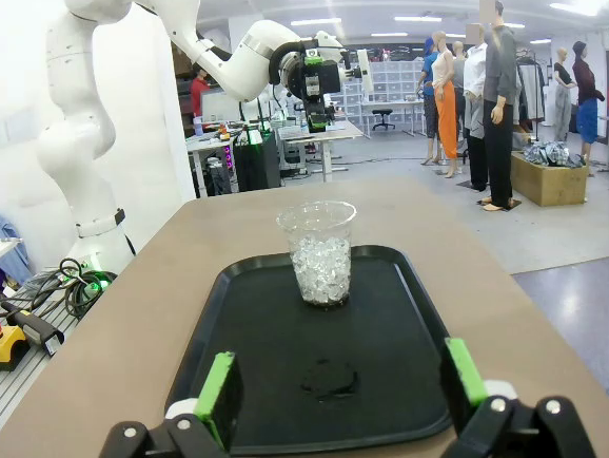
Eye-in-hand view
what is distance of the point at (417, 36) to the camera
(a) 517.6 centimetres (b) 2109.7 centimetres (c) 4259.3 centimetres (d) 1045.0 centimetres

a

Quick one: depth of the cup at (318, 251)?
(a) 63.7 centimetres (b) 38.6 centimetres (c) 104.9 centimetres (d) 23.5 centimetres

b

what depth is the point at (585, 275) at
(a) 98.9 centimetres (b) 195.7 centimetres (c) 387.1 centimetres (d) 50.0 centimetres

b

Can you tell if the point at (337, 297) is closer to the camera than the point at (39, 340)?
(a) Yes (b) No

a

